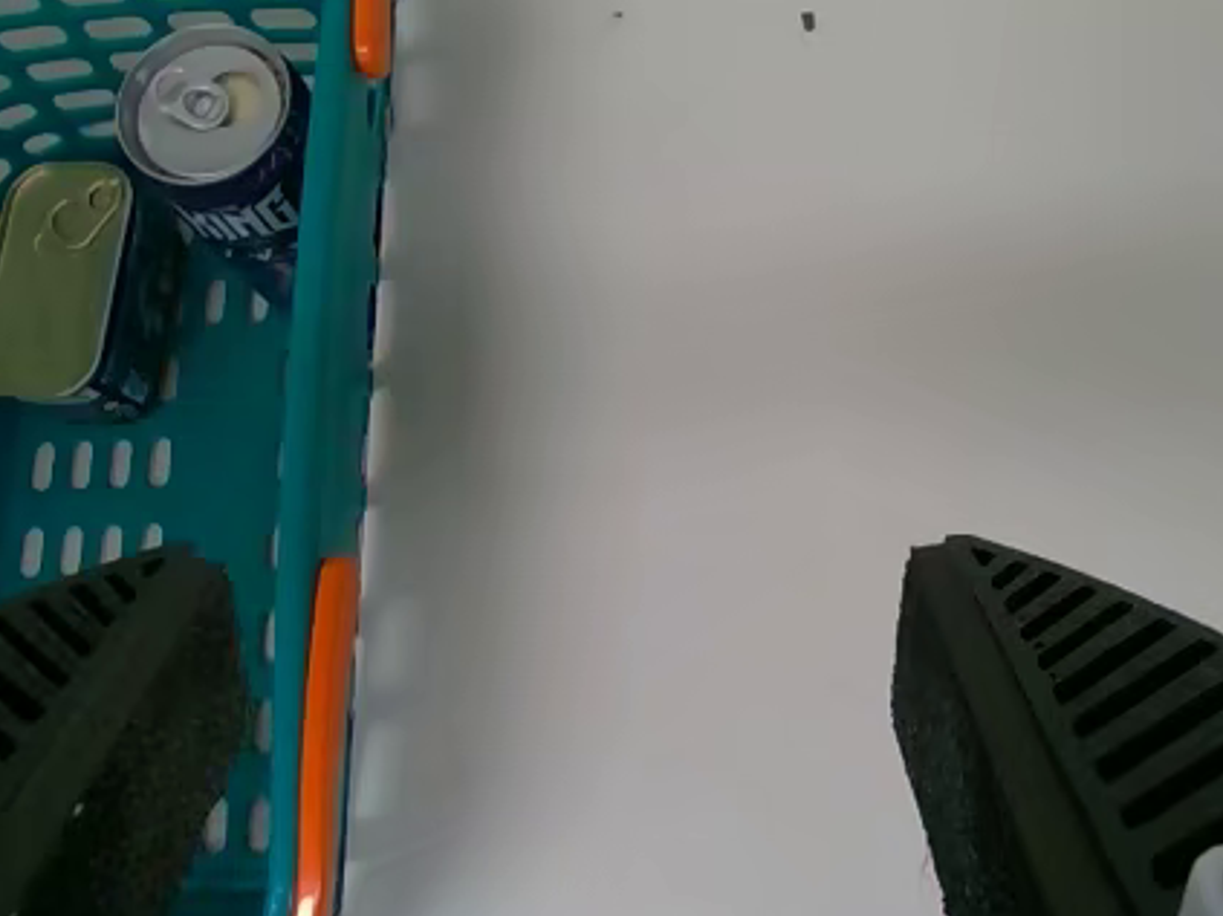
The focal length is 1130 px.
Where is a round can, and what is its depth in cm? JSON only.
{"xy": [215, 108], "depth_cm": 33.5}
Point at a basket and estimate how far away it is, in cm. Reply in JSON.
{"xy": [322, 374], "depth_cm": 25.5}
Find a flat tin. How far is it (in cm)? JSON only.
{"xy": [56, 284], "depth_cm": 44.5}
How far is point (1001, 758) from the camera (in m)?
0.088
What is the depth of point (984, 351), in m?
0.309
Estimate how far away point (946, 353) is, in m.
0.310
